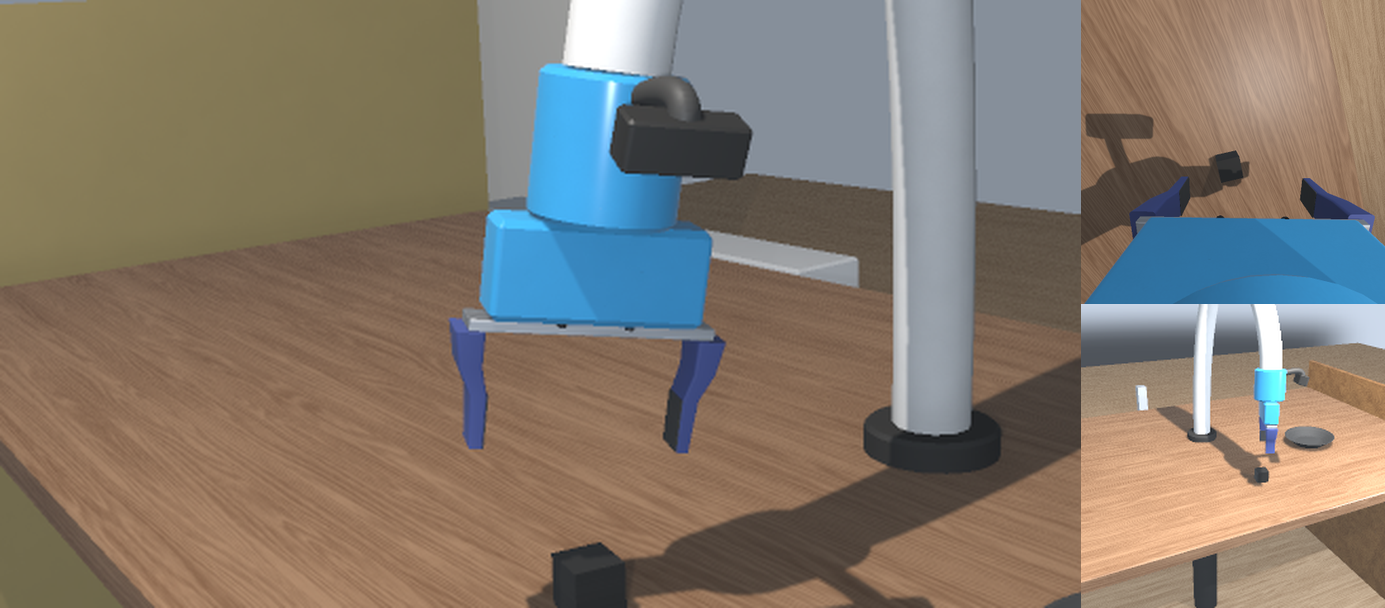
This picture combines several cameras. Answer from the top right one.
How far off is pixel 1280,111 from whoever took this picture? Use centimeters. Approx. 24.4 cm
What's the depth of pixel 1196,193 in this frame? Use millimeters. Approx. 260 mm
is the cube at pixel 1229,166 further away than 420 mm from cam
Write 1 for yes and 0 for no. 0
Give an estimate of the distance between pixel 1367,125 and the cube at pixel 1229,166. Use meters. Approx. 1.147 m
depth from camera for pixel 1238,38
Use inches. Approx. 8.4 in
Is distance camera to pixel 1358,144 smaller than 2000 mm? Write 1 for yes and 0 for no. 1
